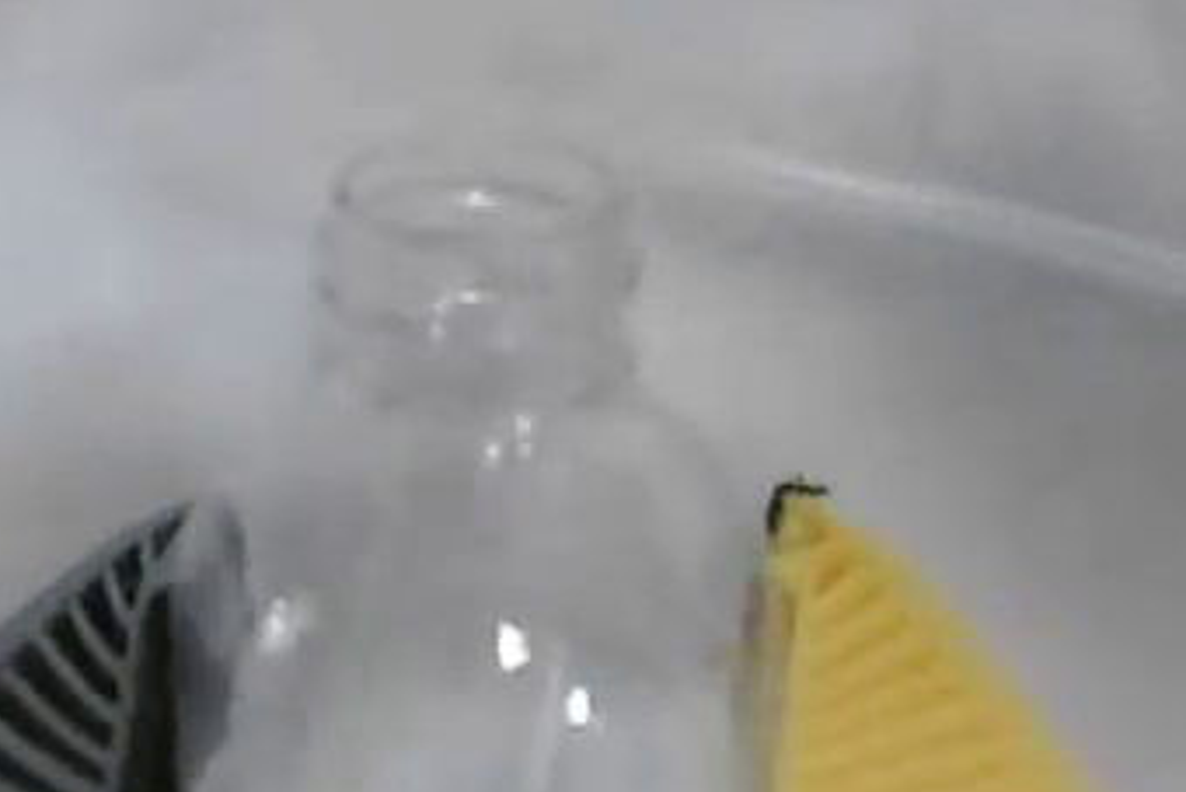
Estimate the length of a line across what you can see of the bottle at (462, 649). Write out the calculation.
Physical size ~ 4.2 cm
Edge pixels: (237, 632), (738, 672)
Size in pixels = sqrt((738 - 237)**2 + (672 - 632)**2) = 503 px
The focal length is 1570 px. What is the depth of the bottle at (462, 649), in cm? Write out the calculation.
Distance = focal length * physical size / size in pixels = 1570 * 4.2 / 503 = 13.1 cm
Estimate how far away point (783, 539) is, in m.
0.133
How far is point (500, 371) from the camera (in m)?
0.133
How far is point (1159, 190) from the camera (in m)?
0.118
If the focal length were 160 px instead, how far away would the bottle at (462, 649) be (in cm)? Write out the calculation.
Distance = focal length * physical size / size in pixels = 160 * 4.2 / 503 = 1.3 cm
